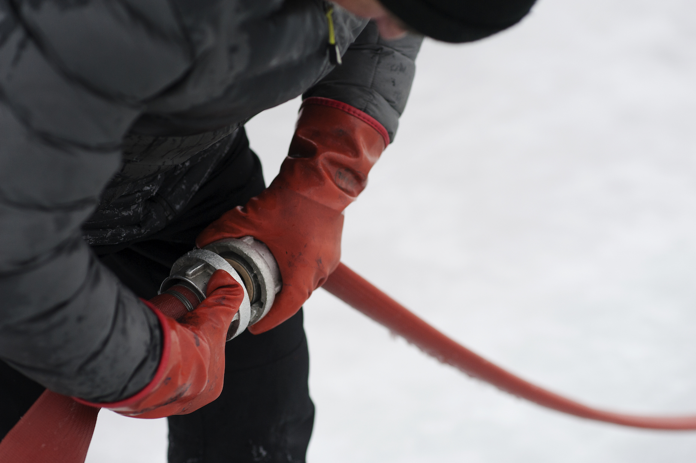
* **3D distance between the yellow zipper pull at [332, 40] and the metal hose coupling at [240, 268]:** 11.3 inches
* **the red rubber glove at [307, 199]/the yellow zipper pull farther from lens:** The red rubber glove
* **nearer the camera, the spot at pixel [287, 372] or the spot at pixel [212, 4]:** The spot at pixel [212, 4]
